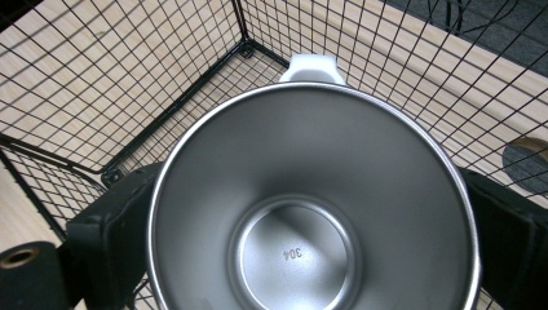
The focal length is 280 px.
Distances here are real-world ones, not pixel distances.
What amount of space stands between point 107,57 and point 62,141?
105mm

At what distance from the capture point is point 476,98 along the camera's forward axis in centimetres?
25.0

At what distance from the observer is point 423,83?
260 millimetres

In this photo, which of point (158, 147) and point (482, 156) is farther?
point (158, 147)

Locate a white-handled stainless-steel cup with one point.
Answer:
[310, 207]

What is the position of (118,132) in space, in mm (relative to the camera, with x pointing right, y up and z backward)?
(-151, 23, -272)

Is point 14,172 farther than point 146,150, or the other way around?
point 146,150

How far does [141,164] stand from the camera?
0.848ft

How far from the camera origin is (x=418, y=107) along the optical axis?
0.834ft

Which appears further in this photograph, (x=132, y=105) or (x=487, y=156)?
(x=132, y=105)

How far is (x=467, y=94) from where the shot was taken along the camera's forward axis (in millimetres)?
252

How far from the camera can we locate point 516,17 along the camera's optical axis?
1.001m

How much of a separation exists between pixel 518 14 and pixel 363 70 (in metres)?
1.169

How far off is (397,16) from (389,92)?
0.297ft

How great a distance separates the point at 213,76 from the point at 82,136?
5.64 inches

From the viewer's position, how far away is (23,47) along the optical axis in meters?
0.329

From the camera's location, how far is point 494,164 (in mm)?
228

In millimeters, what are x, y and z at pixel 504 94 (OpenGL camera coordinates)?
(207, 54, -249)
